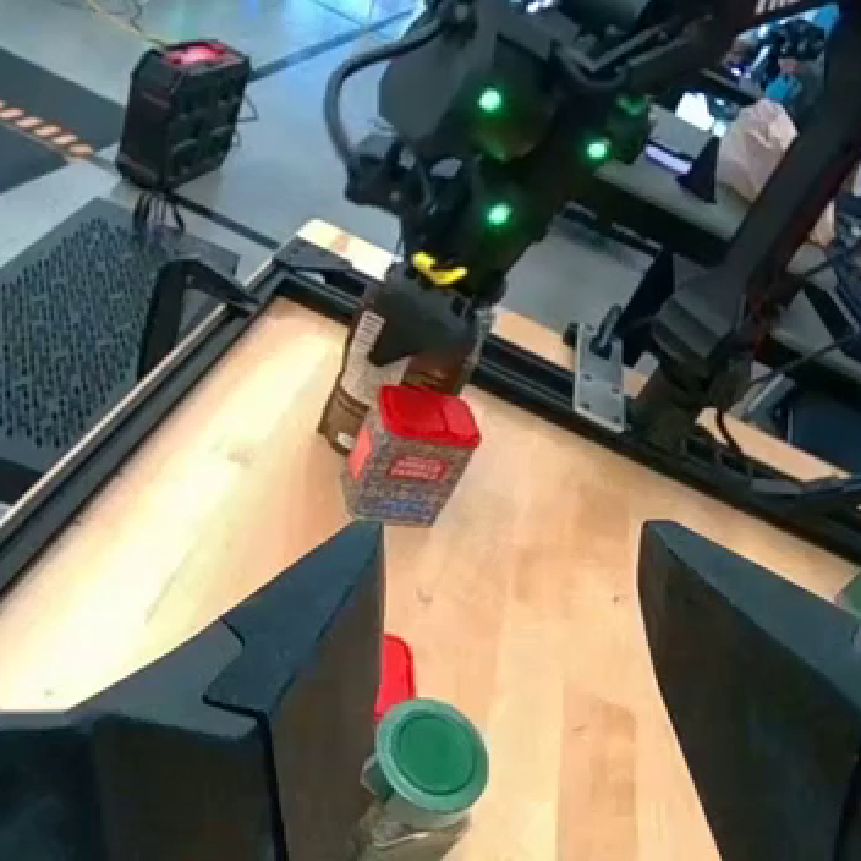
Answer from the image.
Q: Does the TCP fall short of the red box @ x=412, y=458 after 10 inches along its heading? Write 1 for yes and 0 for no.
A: 1
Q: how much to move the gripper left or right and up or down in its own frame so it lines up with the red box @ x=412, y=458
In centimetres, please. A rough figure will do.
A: left by 3 centimetres and down by 13 centimetres
